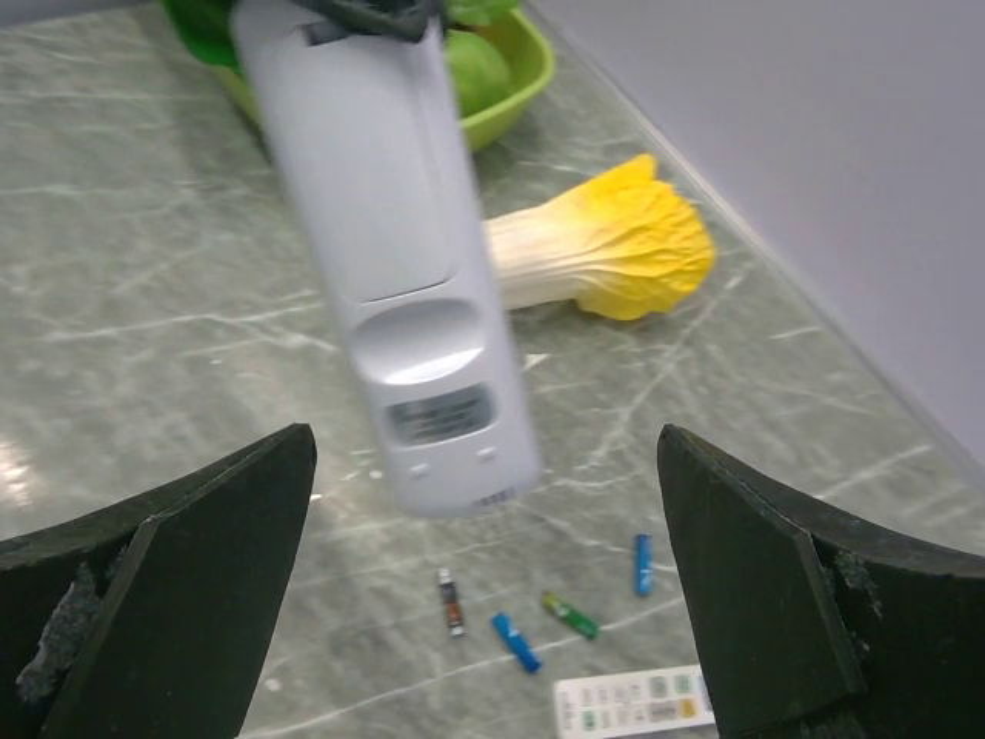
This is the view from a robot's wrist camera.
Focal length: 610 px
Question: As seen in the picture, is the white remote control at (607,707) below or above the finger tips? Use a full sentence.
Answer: The white remote control at (607,707) appears below the finger tips in the picture.

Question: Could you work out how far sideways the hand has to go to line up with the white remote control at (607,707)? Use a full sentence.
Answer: For the fingers to line up with the white remote control at (607,707), the hand should shift 7.1 cm to the right.

